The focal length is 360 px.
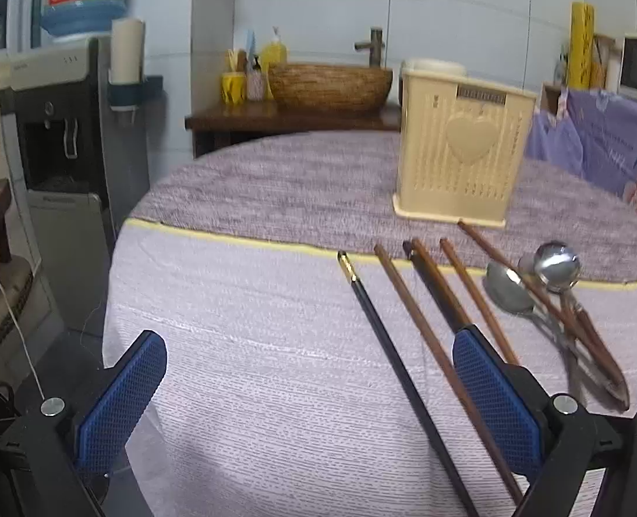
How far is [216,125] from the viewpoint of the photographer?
2.965 ft

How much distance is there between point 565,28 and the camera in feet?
3.277

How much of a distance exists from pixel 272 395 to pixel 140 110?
3.371ft

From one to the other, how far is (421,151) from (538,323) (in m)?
0.202

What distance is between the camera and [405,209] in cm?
37.8

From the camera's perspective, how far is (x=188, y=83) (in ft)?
2.953

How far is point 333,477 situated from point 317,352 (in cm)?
8.2

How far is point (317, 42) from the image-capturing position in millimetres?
1161

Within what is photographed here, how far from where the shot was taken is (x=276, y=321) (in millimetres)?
233

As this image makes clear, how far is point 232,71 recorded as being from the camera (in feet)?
3.877

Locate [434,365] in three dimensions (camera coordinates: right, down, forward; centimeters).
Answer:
(7.0, 6.6, 20.3)

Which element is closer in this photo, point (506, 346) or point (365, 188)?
point (506, 346)

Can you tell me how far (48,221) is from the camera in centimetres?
83.5

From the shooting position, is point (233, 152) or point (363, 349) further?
point (233, 152)

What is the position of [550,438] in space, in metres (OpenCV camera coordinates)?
(0.051, 0.041, 0.059)

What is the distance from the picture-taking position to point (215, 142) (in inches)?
37.47

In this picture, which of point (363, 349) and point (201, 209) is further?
point (201, 209)

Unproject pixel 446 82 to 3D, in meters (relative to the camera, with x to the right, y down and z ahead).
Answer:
(0.124, -0.166, 0.295)

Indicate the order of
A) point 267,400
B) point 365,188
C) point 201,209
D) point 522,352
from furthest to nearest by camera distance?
point 365,188 > point 201,209 > point 522,352 > point 267,400

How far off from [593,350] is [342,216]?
10.72 inches

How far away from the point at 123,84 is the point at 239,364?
0.820 metres

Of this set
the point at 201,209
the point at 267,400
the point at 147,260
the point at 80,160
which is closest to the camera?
the point at 267,400

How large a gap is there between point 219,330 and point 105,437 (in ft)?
0.518
